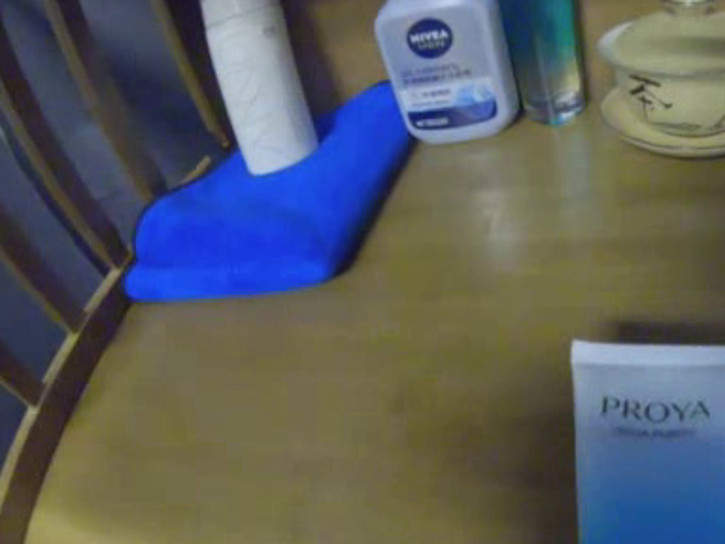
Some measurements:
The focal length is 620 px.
Roughly how far is the spot at pixel [510, 295] from the countertop @ [348, 418] in the actual scene? Use a full sentence. Answer: distance from the spot at pixel [510, 295] to the countertop @ [348, 418] is roughly 8.0 centimeters
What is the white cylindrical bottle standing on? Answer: It is standing on the folded blue cloth.
checking depth order, the spot at pixel [355, 335] or the spot at pixel [686, 395] nearer the camera? Use a full sentence. Answer: Of the spot at pixel [355, 335] and the spot at pixel [686, 395], the camera is closer to the spot at pixel [686, 395].
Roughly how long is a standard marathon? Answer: About 42 kilometres
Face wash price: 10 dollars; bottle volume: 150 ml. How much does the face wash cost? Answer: 10 dollars
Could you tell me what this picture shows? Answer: A wooden surface with slats along its left side holds several toiletry containers, a folded blue cloth and a lidded cup on a saucer.
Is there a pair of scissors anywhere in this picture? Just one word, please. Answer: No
